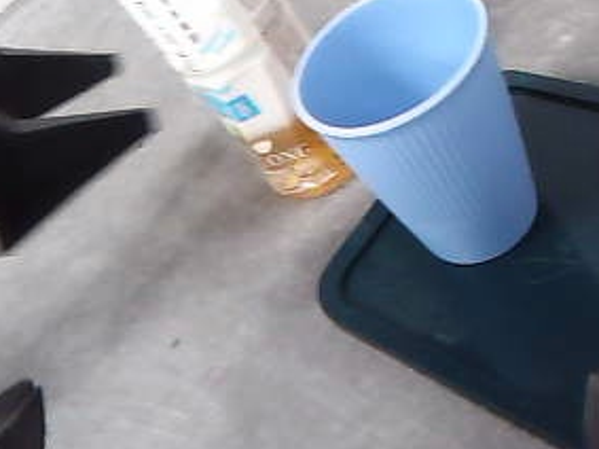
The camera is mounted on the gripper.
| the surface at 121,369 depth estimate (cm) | 50.2 |
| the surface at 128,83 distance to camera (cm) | 68.5 |
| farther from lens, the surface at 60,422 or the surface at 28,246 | surface at 28,246 |
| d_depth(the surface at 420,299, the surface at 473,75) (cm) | 8.1 |
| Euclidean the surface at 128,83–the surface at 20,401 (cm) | 58.9 |
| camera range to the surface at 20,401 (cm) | 11.6 |
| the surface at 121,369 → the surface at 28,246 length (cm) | 15.4 |
